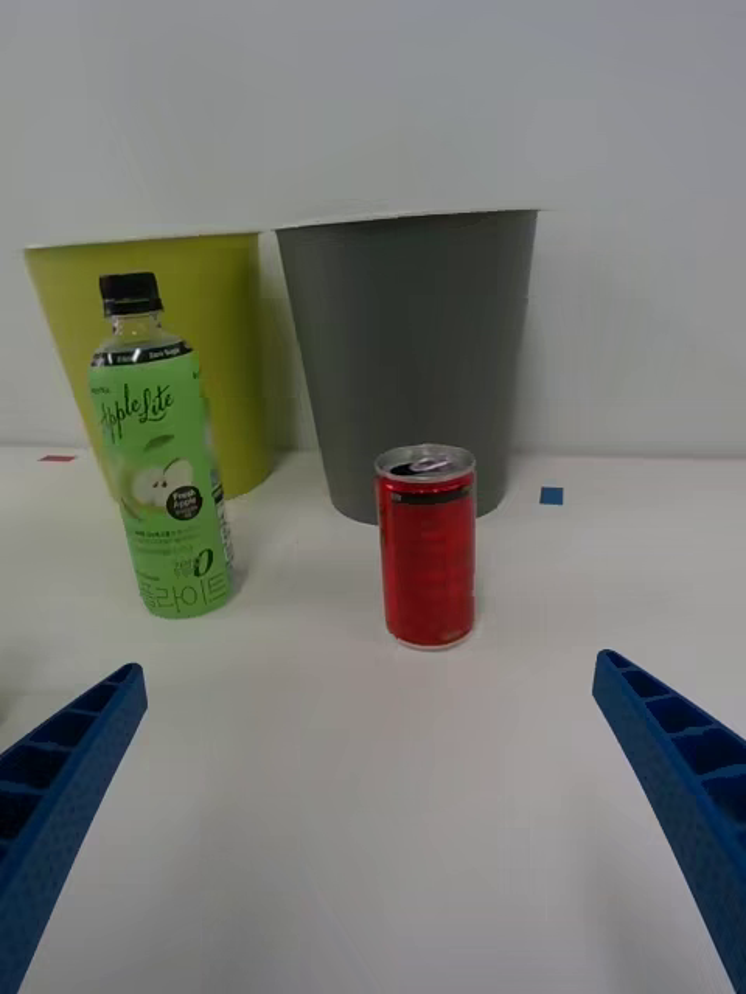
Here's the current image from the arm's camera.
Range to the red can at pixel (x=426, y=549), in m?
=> roughly 0.316 m
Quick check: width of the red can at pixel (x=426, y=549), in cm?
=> roughly 5.0 cm
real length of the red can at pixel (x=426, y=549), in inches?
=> roughly 4.5 in
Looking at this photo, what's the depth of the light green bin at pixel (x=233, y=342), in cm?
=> roughly 52.5 cm
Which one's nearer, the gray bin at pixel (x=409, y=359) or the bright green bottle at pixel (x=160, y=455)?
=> the bright green bottle
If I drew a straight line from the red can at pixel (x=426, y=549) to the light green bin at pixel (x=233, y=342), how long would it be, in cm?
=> roughly 30.2 cm
